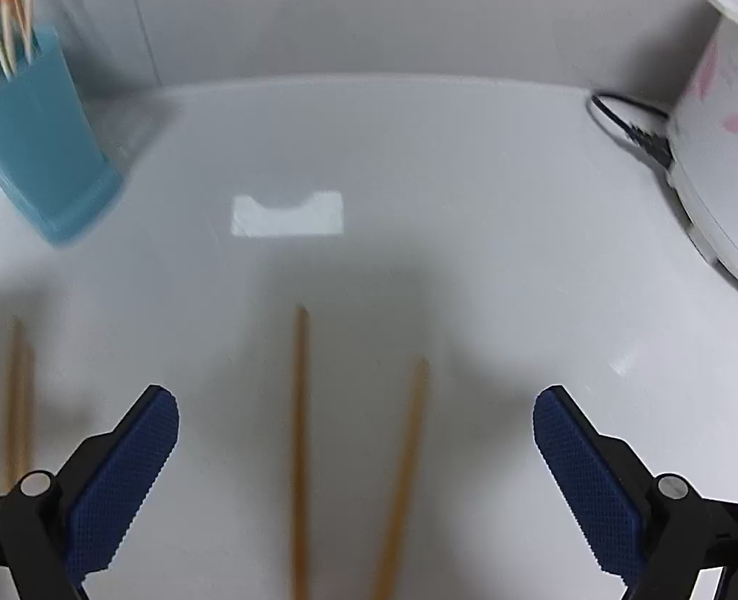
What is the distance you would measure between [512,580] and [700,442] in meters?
0.15

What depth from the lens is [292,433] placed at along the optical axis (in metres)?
0.22

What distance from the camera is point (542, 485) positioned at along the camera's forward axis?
207mm

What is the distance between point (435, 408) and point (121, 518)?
0.572 ft

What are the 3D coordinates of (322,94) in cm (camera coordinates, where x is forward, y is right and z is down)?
(34.3, -3.8, -17.2)

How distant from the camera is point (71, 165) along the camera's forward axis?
0.765ft

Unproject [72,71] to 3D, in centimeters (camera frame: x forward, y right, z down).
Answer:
(30.0, -27.3, -20.5)

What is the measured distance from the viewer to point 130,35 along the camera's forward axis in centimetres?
28.4

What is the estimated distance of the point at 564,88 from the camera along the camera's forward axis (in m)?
0.37

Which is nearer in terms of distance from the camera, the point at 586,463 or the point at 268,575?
the point at 586,463

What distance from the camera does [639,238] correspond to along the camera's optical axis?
0.944ft

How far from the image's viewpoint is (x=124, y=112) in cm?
33.1

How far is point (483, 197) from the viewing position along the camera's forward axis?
11.63 inches

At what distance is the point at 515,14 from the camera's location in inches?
11.79

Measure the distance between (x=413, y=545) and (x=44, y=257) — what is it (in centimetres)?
30.3

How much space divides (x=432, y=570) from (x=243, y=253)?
0.21 metres

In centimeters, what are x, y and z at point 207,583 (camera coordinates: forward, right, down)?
(17.6, -7.8, 14.1)

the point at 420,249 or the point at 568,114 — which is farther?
the point at 568,114

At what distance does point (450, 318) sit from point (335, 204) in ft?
0.35

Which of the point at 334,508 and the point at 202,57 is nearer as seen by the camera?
the point at 334,508

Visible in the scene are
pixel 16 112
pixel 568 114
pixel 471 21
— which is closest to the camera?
pixel 16 112

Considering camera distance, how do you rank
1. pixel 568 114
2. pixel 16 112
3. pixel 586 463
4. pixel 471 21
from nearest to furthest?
1. pixel 586 463
2. pixel 16 112
3. pixel 471 21
4. pixel 568 114

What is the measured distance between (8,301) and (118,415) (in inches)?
5.32
